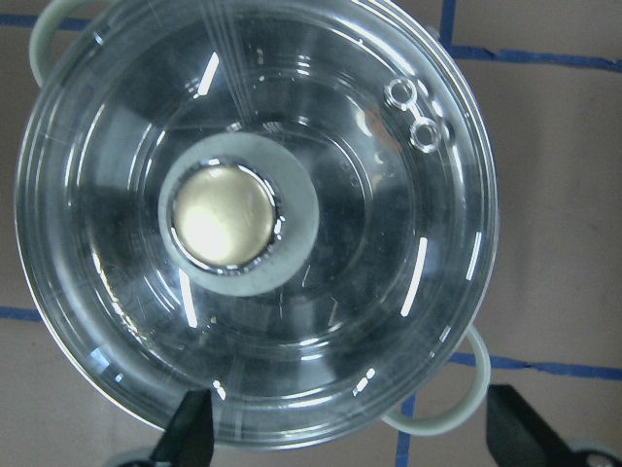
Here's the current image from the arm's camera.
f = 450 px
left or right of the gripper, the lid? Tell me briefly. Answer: Should be left.
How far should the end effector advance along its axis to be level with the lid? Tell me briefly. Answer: The lid: 12mm.
